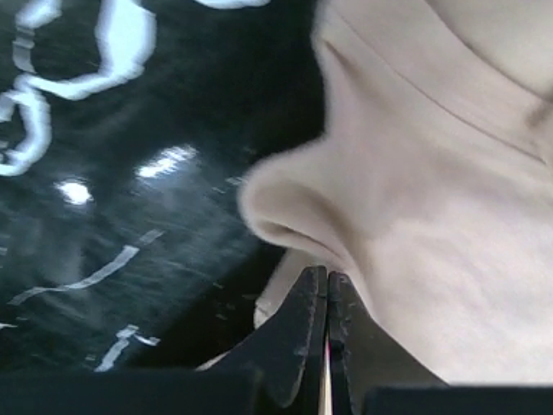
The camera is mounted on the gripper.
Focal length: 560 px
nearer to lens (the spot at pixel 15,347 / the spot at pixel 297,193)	the spot at pixel 297,193
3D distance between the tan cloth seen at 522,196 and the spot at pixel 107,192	128 mm
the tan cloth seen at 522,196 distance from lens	174 mm
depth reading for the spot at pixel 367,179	169 mm
